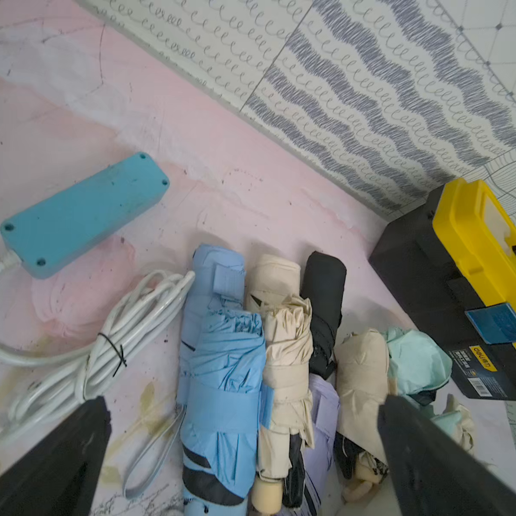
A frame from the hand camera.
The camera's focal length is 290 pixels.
Operator: Sweeping your gaze up the frame from its lower edge, which would you notice first, the teal power strip at 84,213 or the blue umbrella at 221,370?
Robot: The blue umbrella.
Operator: If the blue umbrella at 221,370 is towed to the right on screen, is it being pulled toward the teal power strip at 84,213?
Robot: No.
Operator: Imagine looking back at the camera from the far side of the scene. Would the teal power strip at 84,213 be on your right or left compared to the blue umbrella at 221,370?
Robot: Right.
